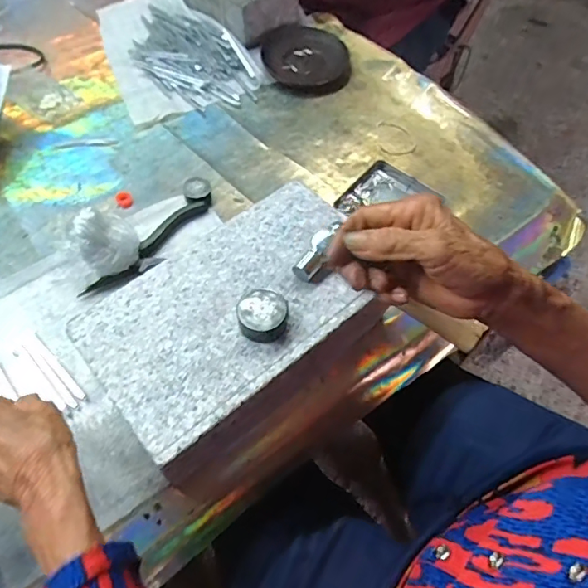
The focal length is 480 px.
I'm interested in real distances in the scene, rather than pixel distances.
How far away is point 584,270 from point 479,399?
0.818m

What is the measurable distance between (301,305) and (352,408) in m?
0.138

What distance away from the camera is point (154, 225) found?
0.516 meters

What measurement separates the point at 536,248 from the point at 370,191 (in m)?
0.195

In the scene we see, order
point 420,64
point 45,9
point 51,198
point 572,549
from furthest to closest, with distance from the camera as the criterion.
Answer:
point 420,64
point 45,9
point 51,198
point 572,549

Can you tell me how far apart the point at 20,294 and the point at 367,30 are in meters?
0.771

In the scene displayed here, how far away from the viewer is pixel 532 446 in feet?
1.496

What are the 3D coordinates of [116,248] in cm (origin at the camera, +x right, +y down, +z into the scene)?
(-17.1, -4.4, 46.5)

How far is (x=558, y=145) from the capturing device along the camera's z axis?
4.531ft

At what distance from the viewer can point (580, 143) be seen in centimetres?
139.0

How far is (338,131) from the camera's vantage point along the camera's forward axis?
2.011 feet

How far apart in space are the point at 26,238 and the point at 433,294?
1.414 ft

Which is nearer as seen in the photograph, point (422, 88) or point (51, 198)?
point (51, 198)

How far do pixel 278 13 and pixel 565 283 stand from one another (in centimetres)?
87.7

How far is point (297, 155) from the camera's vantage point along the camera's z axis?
0.592 metres

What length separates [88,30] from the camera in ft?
2.409

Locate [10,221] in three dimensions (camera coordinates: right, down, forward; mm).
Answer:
(-310, -80, 529)

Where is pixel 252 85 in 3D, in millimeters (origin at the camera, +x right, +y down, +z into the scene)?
(-57, -284, 660)

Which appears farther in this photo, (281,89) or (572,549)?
(281,89)

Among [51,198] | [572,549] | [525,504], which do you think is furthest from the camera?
[51,198]

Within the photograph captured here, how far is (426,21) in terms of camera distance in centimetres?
83.7

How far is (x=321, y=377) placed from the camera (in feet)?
1.430

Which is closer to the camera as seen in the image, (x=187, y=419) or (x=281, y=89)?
(x=187, y=419)
